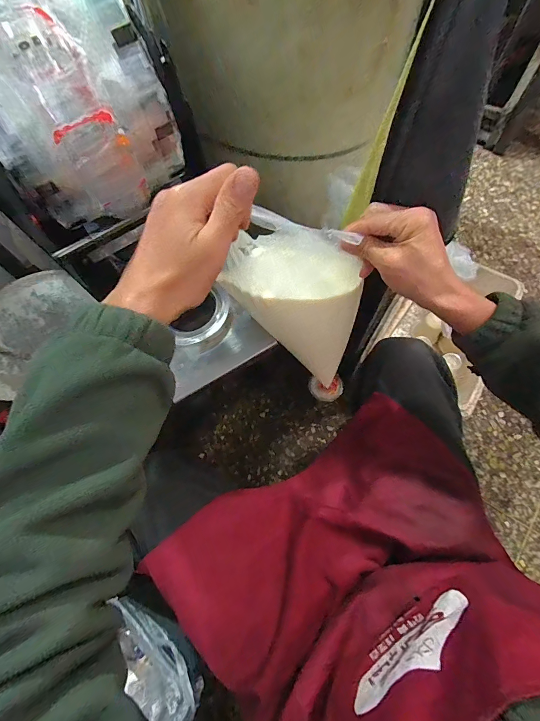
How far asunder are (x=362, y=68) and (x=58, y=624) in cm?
68.4

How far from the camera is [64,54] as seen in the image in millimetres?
221

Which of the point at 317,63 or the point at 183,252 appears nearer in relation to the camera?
the point at 183,252

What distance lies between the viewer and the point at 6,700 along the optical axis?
0.160 metres

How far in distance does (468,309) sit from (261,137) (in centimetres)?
44.2

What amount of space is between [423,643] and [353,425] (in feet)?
1.016

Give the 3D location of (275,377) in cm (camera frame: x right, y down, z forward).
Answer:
(1.7, 5.2, 103.2)

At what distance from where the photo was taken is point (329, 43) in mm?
444

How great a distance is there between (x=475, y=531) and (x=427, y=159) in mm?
464

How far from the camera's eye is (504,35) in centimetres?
25.5

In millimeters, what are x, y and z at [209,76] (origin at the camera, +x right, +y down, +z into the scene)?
(-91, -423, 488)

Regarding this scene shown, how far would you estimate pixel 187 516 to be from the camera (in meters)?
0.443

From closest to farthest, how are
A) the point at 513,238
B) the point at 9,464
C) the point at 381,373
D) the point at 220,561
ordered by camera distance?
the point at 9,464, the point at 220,561, the point at 381,373, the point at 513,238

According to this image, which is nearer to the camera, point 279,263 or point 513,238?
point 279,263

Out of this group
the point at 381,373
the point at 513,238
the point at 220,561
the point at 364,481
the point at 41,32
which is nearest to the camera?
the point at 41,32

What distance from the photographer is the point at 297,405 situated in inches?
39.96

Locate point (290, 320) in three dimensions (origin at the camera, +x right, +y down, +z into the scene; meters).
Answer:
(0.029, -0.055, 0.454)

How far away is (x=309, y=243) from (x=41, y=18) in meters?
0.265

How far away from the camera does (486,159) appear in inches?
52.07

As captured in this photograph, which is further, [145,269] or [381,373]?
[381,373]

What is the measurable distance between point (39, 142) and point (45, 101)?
0.086ft

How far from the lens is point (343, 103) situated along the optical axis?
1.708 ft

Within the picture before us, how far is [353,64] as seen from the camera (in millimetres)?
469
